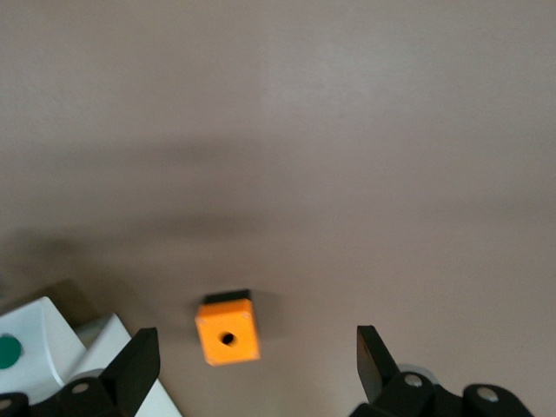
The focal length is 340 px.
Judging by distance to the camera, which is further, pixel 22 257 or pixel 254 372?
pixel 254 372

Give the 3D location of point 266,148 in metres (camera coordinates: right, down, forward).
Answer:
(-0.019, -0.083, 0.453)

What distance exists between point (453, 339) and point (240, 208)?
1.358 feet

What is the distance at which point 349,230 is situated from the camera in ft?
1.614

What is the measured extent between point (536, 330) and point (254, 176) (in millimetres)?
530

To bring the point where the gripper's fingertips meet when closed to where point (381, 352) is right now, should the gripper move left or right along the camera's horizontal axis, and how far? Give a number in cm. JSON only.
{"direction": "right", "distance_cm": 4.8}

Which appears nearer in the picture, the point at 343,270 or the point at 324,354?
the point at 343,270

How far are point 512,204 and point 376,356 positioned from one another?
1.579 feet

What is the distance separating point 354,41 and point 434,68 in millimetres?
110

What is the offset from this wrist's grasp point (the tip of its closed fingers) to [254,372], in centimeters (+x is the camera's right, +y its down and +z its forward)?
(-3.2, 21.3, 39.8)

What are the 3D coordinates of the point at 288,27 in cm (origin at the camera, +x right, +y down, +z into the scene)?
(1.1, -22.4, 41.0)

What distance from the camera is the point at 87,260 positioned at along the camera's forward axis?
0.493 m

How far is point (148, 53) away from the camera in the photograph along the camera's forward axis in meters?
0.415

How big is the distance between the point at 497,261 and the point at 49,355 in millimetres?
625

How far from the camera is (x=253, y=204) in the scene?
47.6cm

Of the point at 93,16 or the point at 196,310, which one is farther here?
the point at 196,310

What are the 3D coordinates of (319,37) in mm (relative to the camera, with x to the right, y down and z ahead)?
(48, -214, 415)

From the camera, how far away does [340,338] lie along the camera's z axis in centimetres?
54.7

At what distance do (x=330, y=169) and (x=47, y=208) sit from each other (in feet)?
1.315

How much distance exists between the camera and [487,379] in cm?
58.0

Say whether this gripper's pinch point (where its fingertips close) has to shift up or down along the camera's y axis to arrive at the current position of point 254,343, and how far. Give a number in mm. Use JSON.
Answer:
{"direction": "down", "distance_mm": 128}

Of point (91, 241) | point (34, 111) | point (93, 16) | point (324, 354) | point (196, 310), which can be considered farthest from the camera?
point (324, 354)

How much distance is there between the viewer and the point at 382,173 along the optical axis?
46.8cm

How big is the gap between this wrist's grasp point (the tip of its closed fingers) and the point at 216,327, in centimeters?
32.4

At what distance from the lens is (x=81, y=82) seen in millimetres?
422

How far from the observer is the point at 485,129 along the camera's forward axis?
1.489 ft

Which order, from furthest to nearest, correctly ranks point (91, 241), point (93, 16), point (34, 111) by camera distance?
point (91, 241), point (34, 111), point (93, 16)
